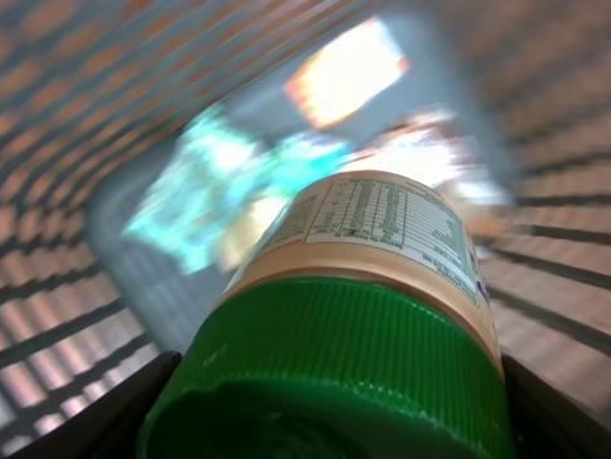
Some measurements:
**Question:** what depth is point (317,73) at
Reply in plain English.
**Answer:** Looks like 0.369 m.

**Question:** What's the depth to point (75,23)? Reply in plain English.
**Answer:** Roughly 0.207 m from the viewpoint.

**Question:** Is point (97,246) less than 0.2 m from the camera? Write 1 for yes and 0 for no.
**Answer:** 0

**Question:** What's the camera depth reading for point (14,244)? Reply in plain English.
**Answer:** The camera is 0.294 m from point (14,244).

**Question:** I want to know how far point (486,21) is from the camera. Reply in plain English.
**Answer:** Point (486,21) sits about 0.292 m away.

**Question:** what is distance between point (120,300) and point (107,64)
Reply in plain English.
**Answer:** Roughly 0.205 m in a straight line.

